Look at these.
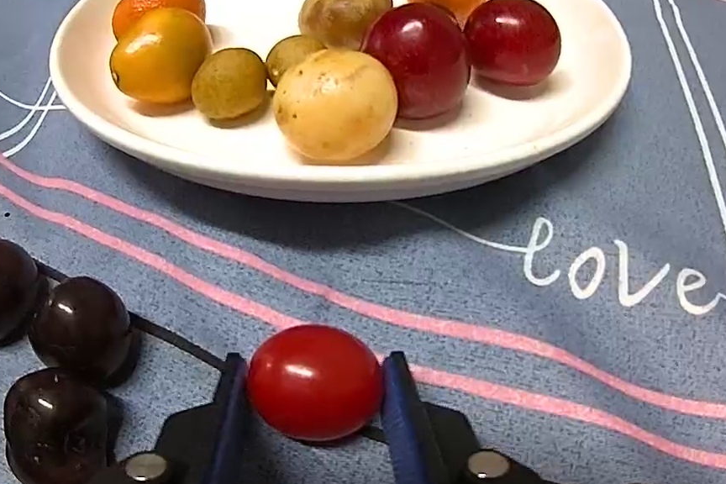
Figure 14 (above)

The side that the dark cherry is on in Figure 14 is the left.
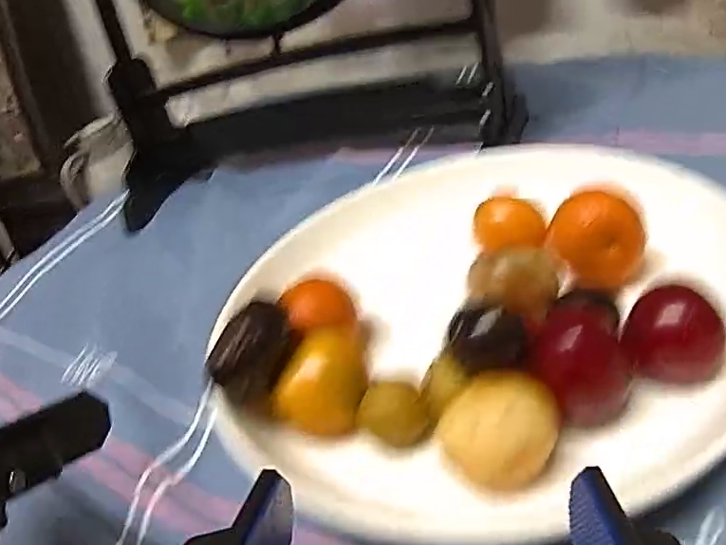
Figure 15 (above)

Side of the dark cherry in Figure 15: right.
